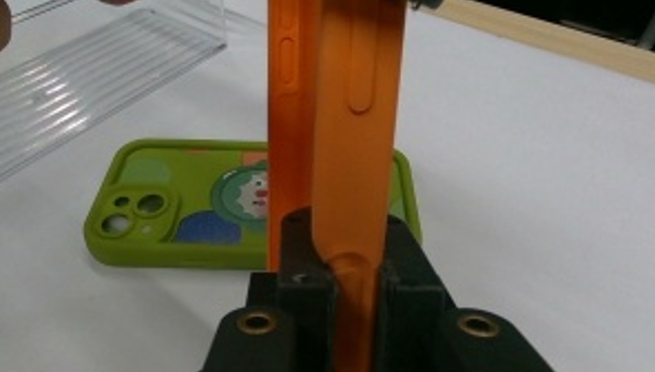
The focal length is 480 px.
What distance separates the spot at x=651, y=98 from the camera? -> Estimated at 0.325 metres.
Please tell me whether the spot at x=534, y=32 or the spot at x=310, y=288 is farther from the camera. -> The spot at x=534, y=32 is deeper.
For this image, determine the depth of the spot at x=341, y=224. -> Roughly 0.077 metres.
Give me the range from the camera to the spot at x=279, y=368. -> Roughly 0.059 metres from the viewpoint.
